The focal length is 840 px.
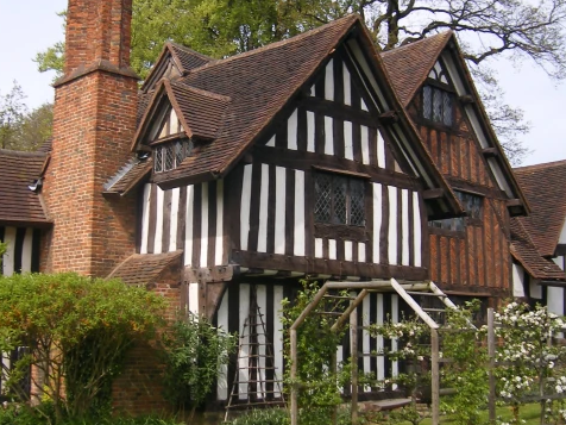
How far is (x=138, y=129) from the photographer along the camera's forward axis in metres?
14.8

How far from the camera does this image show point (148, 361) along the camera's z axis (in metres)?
13.8

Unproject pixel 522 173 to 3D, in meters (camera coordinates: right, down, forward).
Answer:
(7.11, -1.17, 25.21)

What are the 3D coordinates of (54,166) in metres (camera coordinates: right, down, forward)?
(-4.43, -0.90, 16.19)

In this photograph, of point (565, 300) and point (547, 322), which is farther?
point (565, 300)

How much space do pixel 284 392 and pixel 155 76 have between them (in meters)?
10.7

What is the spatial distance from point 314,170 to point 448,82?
687cm

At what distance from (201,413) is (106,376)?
66.6 inches

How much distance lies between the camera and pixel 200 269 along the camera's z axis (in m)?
14.1

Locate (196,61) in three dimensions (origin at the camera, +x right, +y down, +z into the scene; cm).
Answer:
(-203, -356, 1970)

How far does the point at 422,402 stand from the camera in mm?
17317

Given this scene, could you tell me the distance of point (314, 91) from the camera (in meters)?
15.3

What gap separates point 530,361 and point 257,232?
15.5 ft

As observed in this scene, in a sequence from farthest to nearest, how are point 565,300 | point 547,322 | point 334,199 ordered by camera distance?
point 565,300, point 334,199, point 547,322

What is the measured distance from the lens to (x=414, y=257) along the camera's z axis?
55.6 ft

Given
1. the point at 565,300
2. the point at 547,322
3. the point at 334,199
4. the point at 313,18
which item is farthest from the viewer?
the point at 313,18

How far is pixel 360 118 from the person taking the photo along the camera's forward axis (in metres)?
16.1

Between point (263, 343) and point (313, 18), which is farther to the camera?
point (313, 18)

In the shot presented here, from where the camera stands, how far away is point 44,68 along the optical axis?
28.3m

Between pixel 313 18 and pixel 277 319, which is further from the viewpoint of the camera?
pixel 313 18

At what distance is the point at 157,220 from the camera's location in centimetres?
1519

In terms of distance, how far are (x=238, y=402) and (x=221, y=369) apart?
0.67m

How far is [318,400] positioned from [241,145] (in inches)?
169
